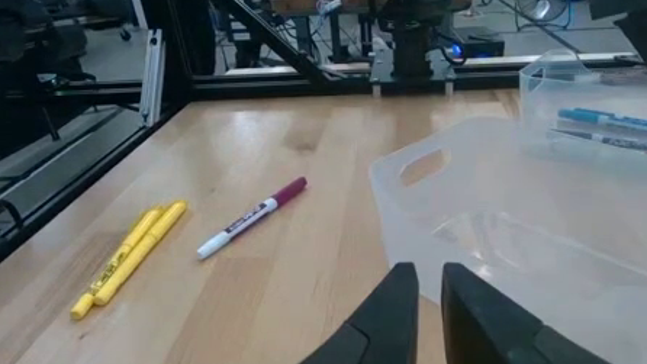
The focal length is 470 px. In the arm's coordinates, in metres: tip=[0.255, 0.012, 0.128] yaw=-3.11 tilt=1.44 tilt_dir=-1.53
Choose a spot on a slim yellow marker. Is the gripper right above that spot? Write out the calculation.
Slim yellow marker: at (79, 312)
Where the gripper would land: below the picture
Gap right in the picture ≈ -0.224 m
Gap up in the picture ≈ 0.160 m
Picture right, in the arm's axes = (cos(yaw), sin(yaw)) = (cos(-3.11), sin(-3.11)) = (-1.000, -0.032)
Picture up, in the arm's axes = (-sin(yaw), cos(yaw)) = (0.032, -1.000)
Move = gap right × picture right + gap up × picture up = -0.224 × (-1.000, -0.032) + 0.160 × (0.032, -1.000) = (0.229, -0.153) m
Goal = tip + move = (0.255, 0.012) + (0.229, -0.153) = (0.484, -0.141) m
Distance to move = √(0.229² + (-0.153)²) = 0.275 m
Lined up (within 0.02 m)? 0.275 ≥ 0.02, so no
